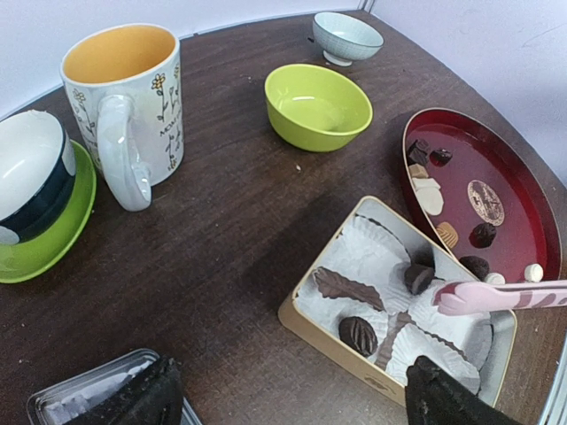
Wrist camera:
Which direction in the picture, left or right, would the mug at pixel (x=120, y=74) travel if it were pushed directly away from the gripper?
left
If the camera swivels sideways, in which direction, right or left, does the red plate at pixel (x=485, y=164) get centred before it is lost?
right
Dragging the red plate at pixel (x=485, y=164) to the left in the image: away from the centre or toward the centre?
toward the centre
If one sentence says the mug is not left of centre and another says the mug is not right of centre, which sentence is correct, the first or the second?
the second
